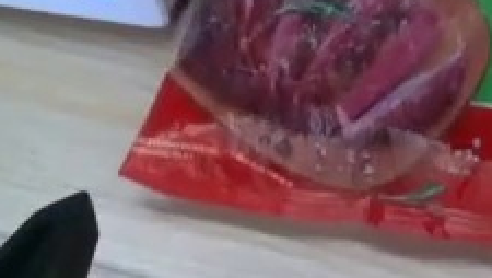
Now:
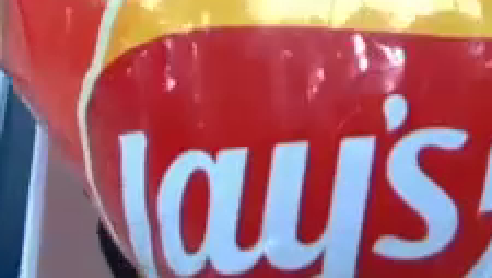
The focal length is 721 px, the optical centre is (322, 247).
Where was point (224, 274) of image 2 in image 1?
out of view
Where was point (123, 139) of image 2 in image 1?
out of view
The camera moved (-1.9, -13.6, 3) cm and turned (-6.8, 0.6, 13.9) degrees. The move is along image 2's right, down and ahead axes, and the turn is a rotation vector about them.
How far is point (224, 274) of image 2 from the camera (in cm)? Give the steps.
Same point in image 1: out of view, so can't triangulate
Depth by eye ≈ 6.9 cm
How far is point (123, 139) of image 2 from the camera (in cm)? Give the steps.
Same point in image 1: out of view, so can't triangulate
Depth by eye ≈ 6.8 cm
